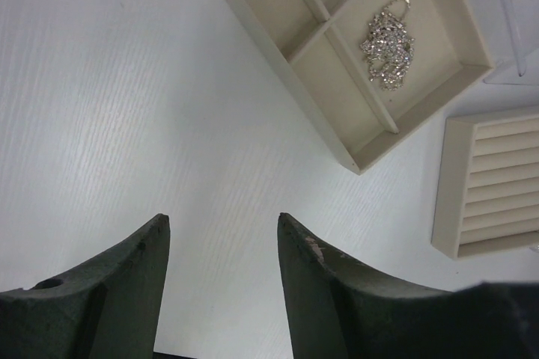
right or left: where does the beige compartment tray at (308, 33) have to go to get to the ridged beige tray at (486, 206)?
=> right
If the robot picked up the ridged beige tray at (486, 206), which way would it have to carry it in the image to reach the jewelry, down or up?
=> up
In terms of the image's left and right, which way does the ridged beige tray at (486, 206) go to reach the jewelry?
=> left
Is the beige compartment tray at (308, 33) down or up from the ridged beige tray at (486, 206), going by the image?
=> up
